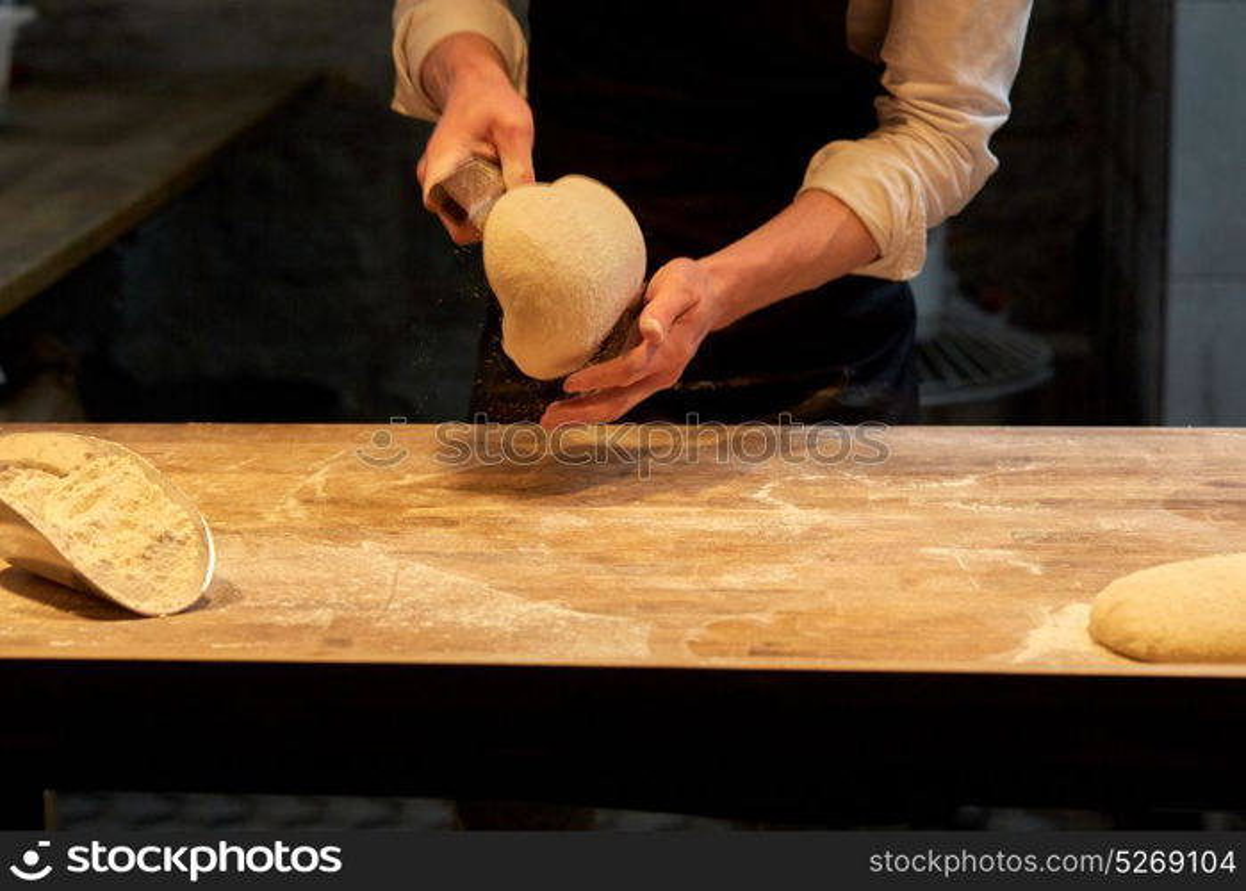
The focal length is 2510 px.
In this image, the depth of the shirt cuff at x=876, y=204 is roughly 2.0 m.
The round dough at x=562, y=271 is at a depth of 1.8 m.
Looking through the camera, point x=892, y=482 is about 1.9 m away.
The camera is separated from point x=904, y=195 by 2.0 m.
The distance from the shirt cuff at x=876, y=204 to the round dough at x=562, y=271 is 0.3 m.
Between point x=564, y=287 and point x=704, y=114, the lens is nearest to point x=564, y=287.
